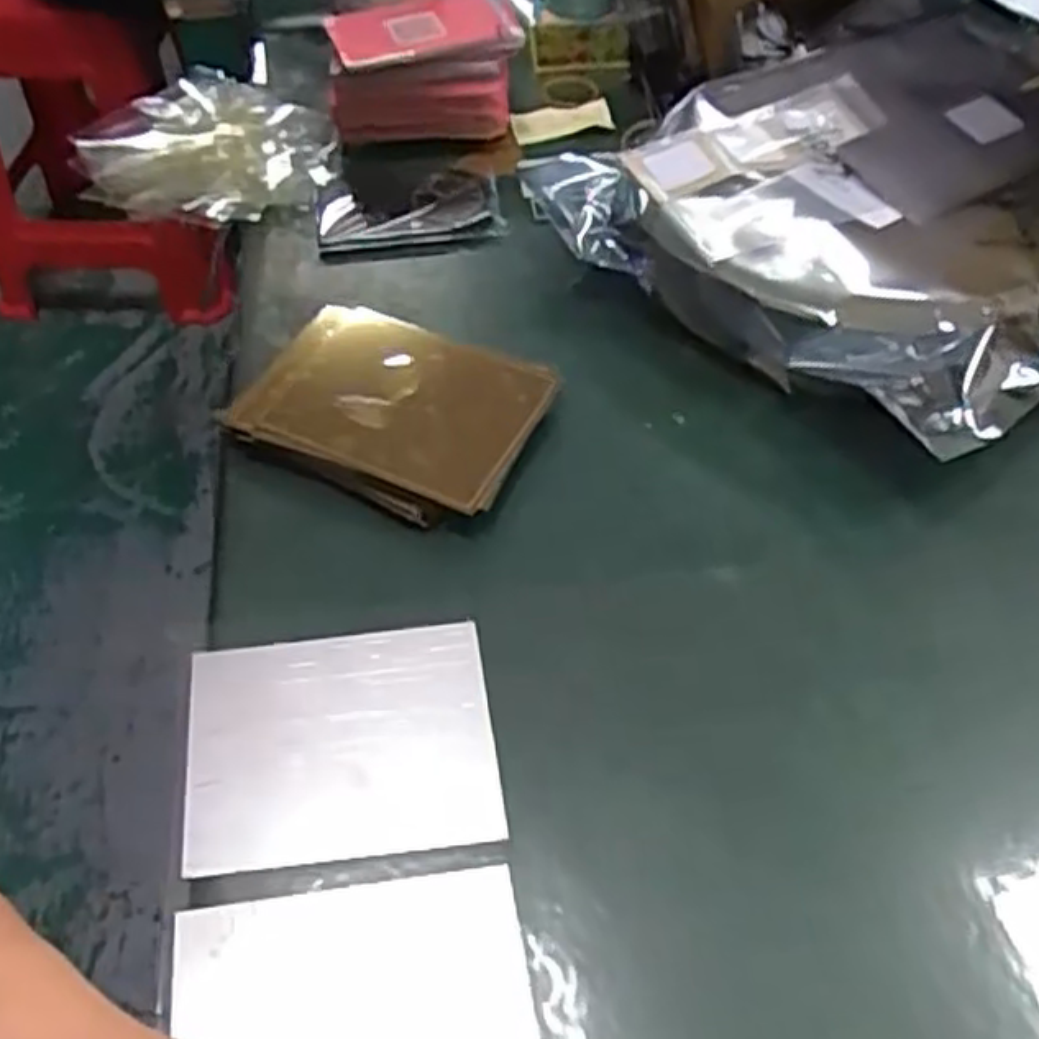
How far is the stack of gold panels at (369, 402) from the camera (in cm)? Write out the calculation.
Edge pixels: (270, 361), (509, 477)
Actual span: about 10.8 cm
Span in the image = sqrt((509 - 270)^2 + (477 - 361)^2) = 266 px
Focal length: about 1030 px
Depth = focal length * actual span / span in the image = 1030 * 10.8 / 266 = 41.8 cm
